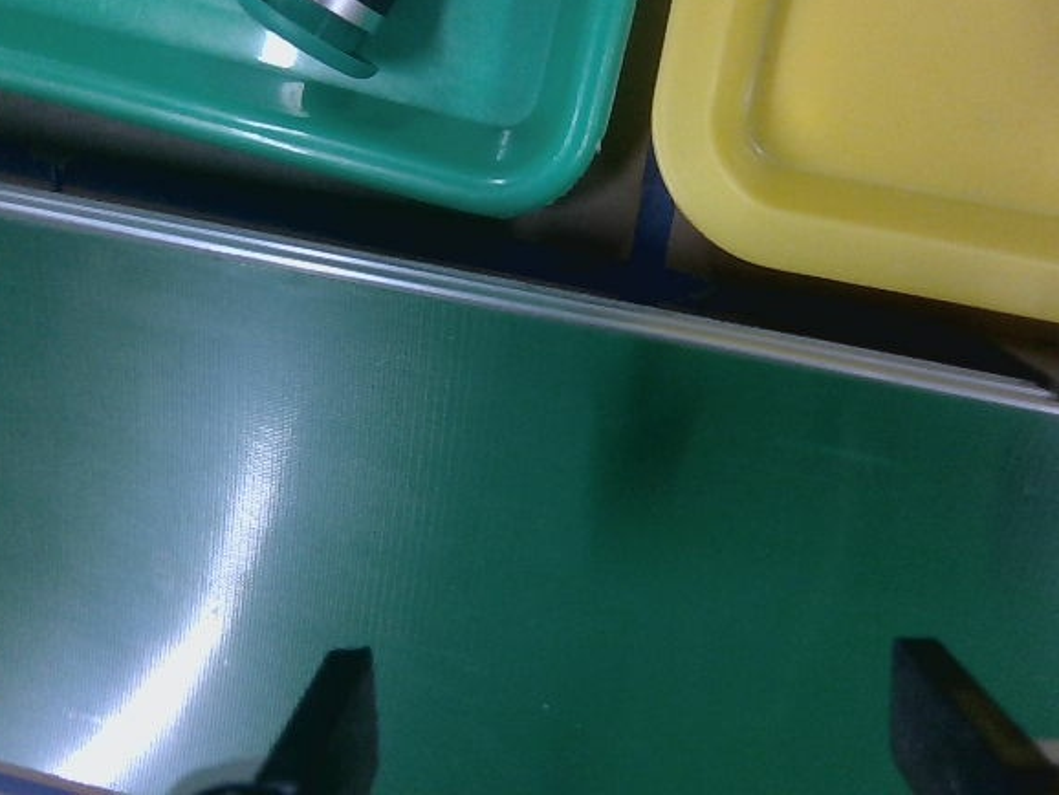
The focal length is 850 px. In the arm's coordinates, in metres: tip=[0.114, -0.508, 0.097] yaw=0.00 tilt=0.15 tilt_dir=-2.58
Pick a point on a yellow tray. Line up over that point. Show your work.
Yellow tray: pixel (900, 103)
Going straight down, the gripper lands at: (635, 581)
Offset right in the picture: about 0.067 m
Offset up in the picture: about 0.107 m
Picture right, in the arm's axes = (cos(yaw), sin(yaw)) = (cos(0.00), sin(0.00)) = (1.000, 0.000)
Picture up, in the arm's axes = (-sin(yaw), cos(yaw)) = (0.000, 1.000)
Move = offset right * picture right + offset up * picture up = 0.067 * (1.000, 0.000) + 0.107 * (0.000, 1.000) = (0.067, 0.107) m
Goal = tip + move = (0.114, -0.508) + (0.067, 0.107) = (0.181, -0.401) m
Length of the move = sqrt(0.067^2 + 0.107^2) = 0.126 m
Already lined up (within 0.02 m)? 0.126 >= 0.02, so no
